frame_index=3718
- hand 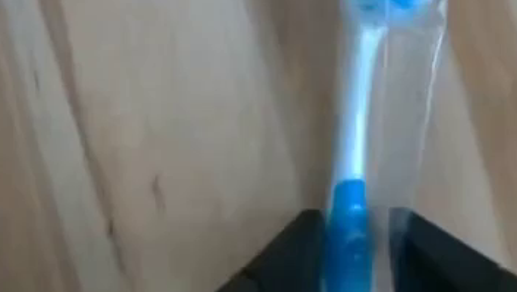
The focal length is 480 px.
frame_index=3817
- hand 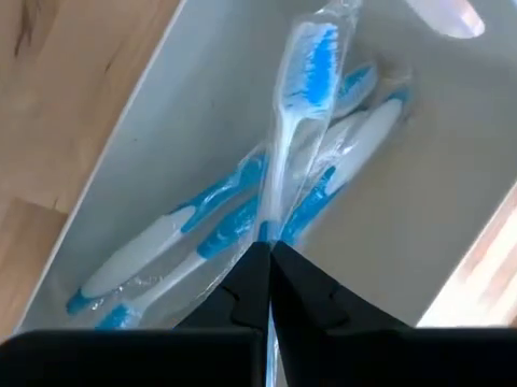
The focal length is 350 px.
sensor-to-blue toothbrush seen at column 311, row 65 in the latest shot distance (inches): 4.8
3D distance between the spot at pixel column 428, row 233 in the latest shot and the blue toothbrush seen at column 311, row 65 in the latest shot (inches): 3.5
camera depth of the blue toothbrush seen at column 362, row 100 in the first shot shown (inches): 4.1
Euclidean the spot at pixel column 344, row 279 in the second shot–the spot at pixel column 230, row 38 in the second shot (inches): 5.1
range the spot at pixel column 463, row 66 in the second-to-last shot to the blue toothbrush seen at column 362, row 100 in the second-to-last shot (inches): 1.1
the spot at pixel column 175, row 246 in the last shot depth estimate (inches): 6.2
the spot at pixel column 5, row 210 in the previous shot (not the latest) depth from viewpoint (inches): 4.6
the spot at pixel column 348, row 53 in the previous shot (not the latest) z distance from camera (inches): 4.2
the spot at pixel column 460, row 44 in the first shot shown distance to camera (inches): 4.2
